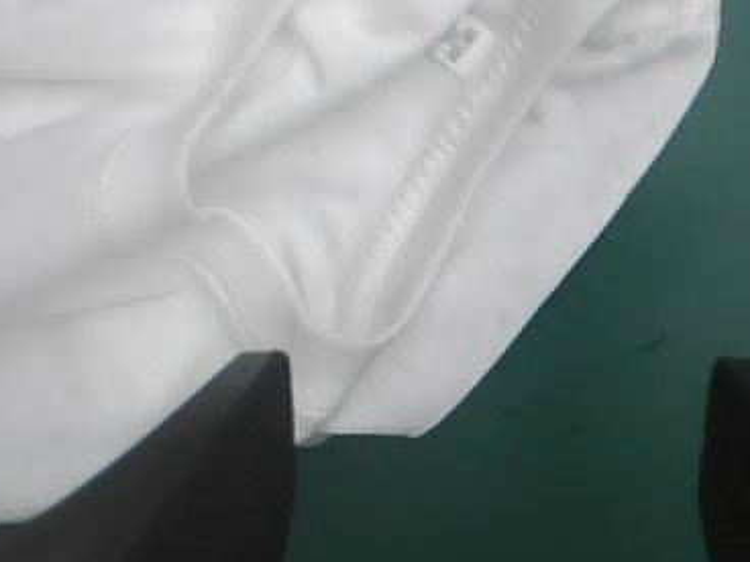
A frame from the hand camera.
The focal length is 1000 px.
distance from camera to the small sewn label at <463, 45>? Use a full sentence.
The depth of the small sewn label at <463, 45> is 0.264 metres.
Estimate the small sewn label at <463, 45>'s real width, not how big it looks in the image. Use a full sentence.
From the image, the width of the small sewn label at <463, 45> is estimated at 0.014 metres.
